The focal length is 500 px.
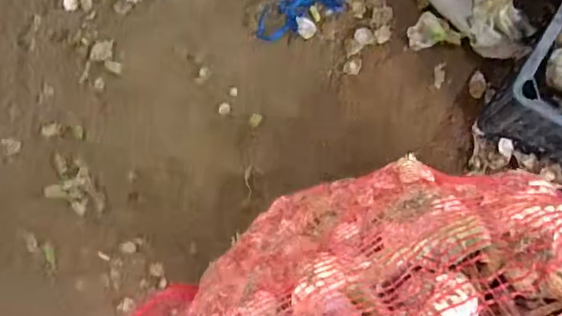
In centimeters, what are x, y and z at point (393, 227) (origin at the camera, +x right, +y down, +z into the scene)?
(6.9, 4.3, 29.8)

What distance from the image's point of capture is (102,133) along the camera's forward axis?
0.906 meters

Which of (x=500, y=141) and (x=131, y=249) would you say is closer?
(x=500, y=141)

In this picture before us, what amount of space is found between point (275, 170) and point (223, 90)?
16.4cm

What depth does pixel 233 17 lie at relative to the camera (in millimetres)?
859

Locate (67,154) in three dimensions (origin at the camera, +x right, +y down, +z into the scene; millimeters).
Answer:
(-380, -6, 913)

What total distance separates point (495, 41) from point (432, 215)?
21.53 inches

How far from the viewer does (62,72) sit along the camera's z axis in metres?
0.918

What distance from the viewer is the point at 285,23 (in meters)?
0.846

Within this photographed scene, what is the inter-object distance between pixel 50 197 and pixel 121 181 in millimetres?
130

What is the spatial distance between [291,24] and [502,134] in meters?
0.389

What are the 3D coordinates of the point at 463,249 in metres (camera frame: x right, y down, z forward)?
(0.100, 0.050, 0.265)

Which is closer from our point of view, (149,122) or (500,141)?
(500,141)

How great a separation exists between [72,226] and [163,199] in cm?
17.2

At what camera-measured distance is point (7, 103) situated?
0.931 meters

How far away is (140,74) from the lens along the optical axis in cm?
88.8

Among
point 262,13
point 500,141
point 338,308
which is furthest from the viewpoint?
point 262,13

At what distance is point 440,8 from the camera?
794 millimetres

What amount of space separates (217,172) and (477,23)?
1.589 feet

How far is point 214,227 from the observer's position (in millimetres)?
857

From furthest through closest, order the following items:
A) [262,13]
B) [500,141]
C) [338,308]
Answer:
[262,13]
[500,141]
[338,308]

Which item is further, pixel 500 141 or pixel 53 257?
pixel 53 257

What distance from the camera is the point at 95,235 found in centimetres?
89.2
